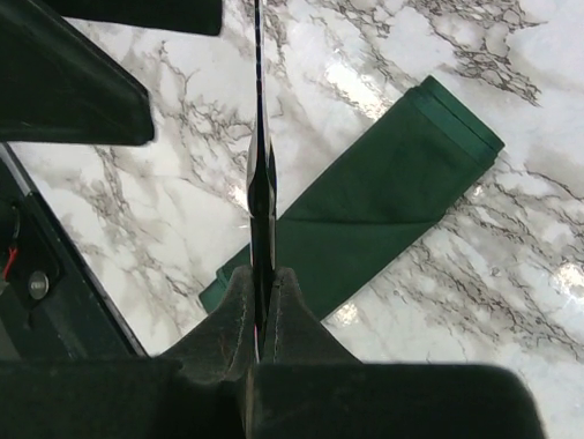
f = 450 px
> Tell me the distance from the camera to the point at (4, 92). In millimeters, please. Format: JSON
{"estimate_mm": 84}
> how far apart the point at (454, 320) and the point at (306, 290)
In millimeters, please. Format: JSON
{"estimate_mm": 108}
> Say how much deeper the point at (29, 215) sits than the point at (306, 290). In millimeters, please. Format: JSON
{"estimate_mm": 155}
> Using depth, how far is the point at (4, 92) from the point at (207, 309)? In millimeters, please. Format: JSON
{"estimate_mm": 309}
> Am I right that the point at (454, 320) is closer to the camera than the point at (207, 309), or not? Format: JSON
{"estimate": true}
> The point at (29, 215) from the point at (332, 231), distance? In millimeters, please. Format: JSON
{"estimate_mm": 362}
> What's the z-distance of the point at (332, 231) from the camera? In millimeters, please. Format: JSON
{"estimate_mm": 337}
